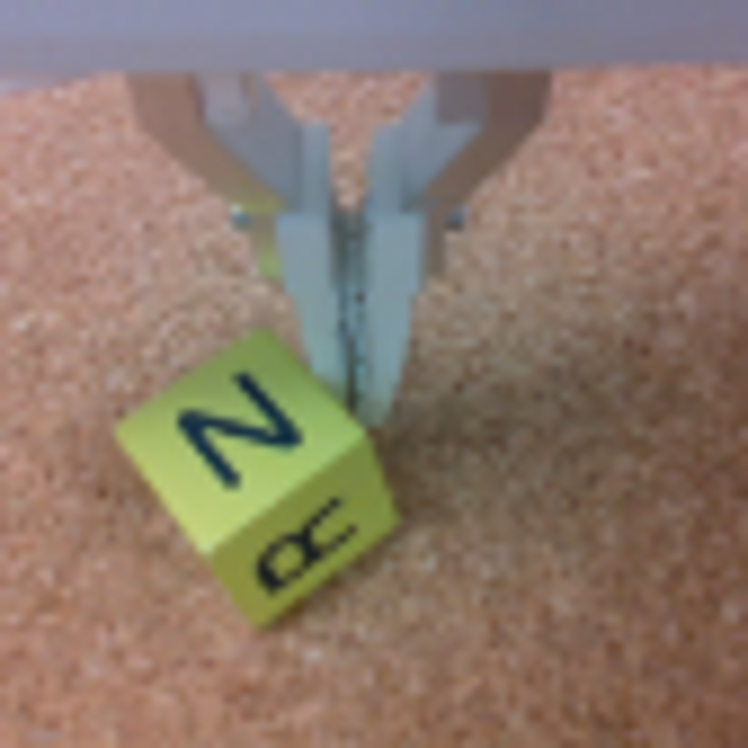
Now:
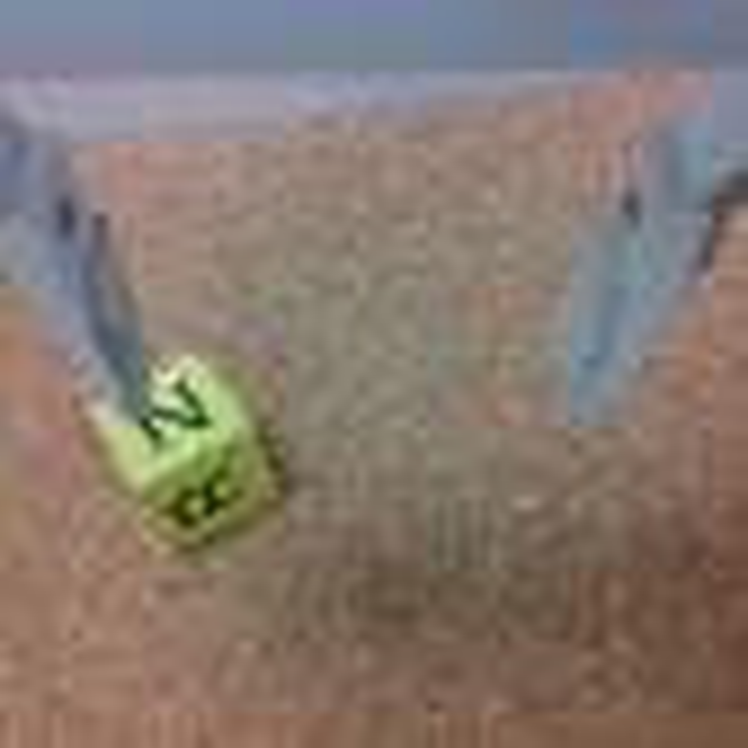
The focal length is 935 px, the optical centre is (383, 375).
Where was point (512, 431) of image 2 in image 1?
[710, 421]
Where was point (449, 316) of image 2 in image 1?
[579, 267]
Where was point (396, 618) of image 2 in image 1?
[604, 722]
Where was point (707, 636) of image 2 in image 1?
out of view
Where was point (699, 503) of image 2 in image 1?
out of view
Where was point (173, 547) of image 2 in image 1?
[244, 632]
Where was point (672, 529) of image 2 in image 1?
out of view
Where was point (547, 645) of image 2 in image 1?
out of view
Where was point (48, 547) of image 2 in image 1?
[52, 643]
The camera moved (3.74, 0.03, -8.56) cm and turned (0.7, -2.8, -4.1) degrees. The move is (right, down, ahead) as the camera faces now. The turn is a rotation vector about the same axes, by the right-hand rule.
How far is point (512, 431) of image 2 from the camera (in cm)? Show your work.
Same point in image 1: (710, 421)
Lens distortion: small
With the camera's turn undone = (710, 421) rotated by (-0.7, 2.8, 4.1) degrees = (758, 459)
Shift in x = 758 - 512 = 246 px
Pixels from centre = 758 - 383 = 375 px
Depth = (focal length * move right - pixels from centre * move ahead) / shift = (935 * 3.74 - 375 * (-8.56)) / 246 = (3496.9 - (-3210)) / 246 = 6706.9 / 246 = 27.3 cm
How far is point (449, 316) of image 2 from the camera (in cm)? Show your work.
Same point in image 1: (579, 267)
Lens distortion: small
With the camera's turn undone = (579, 267) rotated by (-0.7, 2.8, 4.1) degrees = (634, 293)
Shift in x = 634 - 449 = 185 px
Pixels from centre = 634 - 383 = 251 px
Depth = (focal length * move right - pixels from centre * move ahead) / shift = (935 * 3.74 - 251 * (-8.56)) / 185 = (3496.9 - (-2148.56)) / 185 = 5645.46 / 185 = 30.5 cm
